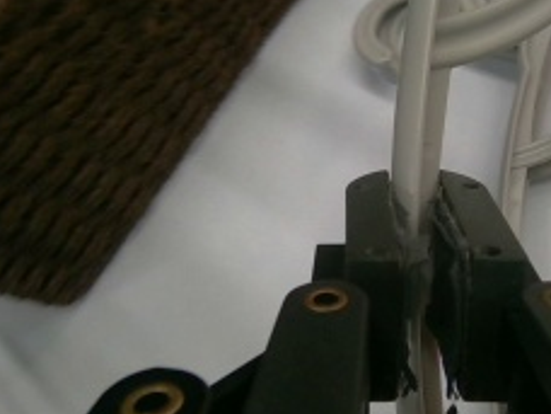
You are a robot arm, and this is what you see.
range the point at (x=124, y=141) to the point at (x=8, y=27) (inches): 2.9
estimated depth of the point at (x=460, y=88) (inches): 9.4
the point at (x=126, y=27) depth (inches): 9.1
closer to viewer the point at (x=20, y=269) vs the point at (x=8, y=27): point at (x=8, y=27)
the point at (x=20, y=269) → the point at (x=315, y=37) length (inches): 7.2
